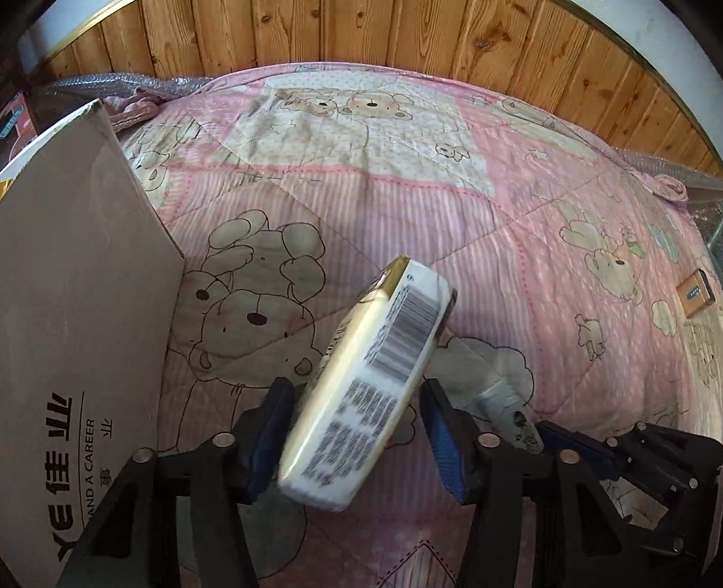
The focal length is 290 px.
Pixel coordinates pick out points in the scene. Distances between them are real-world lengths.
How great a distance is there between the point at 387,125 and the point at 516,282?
196mm

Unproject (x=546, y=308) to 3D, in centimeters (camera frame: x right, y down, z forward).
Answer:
(12.5, 0.8, 16.5)

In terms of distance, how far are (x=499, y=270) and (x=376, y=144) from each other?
0.498 feet

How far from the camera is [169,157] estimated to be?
21.7cm

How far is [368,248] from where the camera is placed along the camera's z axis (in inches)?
6.88

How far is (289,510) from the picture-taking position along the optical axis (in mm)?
103

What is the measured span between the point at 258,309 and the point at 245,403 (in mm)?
52

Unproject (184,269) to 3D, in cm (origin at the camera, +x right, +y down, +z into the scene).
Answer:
(-11.2, -1.7, 15.9)

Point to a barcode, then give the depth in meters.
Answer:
(406, 333), 0.093 meters

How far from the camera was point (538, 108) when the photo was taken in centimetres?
31.7

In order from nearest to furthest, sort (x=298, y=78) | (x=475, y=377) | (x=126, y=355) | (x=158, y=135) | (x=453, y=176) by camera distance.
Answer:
(x=126, y=355) < (x=475, y=377) < (x=453, y=176) < (x=158, y=135) < (x=298, y=78)

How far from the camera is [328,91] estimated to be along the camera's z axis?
28.9 centimetres

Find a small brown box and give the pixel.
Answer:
(696, 299)

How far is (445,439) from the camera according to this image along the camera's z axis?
8.0 cm

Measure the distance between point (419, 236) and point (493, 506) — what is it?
158 mm

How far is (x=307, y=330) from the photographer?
14.7cm

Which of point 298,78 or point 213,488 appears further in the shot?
point 298,78

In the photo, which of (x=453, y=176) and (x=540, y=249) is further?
(x=453, y=176)

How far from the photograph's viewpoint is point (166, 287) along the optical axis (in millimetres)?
135
